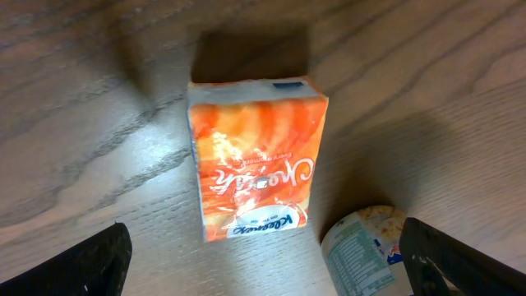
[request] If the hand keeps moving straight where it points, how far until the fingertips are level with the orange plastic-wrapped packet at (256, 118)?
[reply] 17 mm
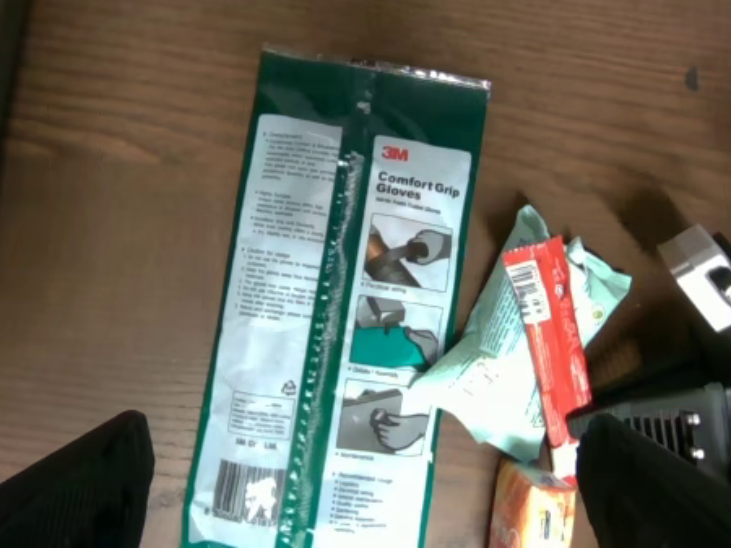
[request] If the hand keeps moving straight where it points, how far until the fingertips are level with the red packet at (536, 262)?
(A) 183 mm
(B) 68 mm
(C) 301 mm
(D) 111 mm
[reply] A
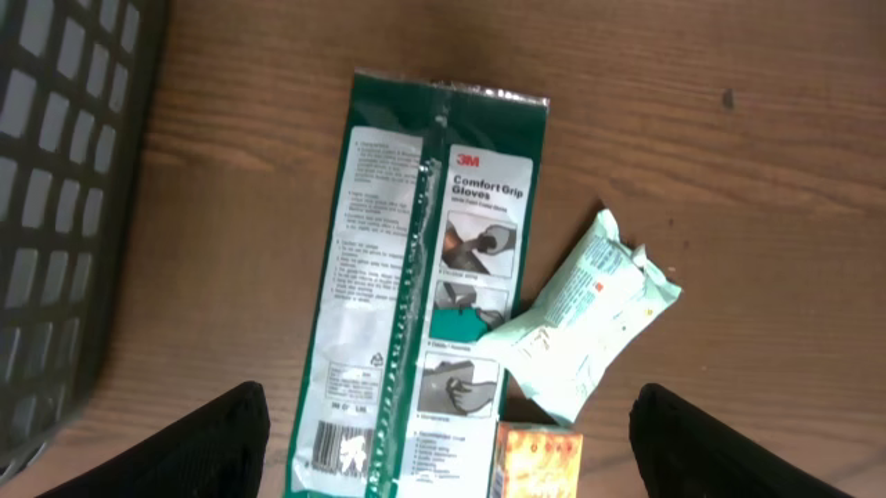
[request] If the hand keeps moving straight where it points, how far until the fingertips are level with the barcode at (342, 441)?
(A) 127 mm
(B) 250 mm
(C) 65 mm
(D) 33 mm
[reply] A
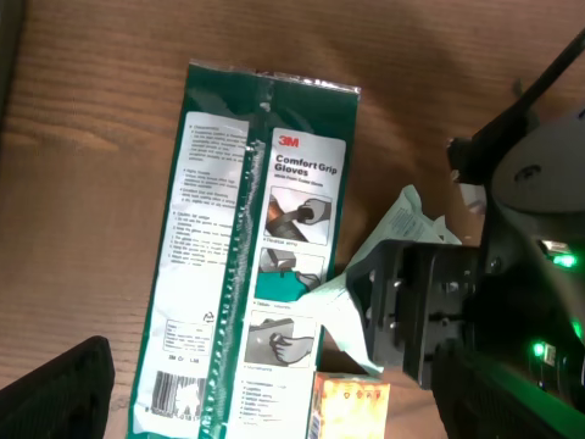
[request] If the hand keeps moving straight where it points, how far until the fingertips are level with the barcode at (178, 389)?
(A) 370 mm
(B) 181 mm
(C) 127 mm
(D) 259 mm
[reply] C
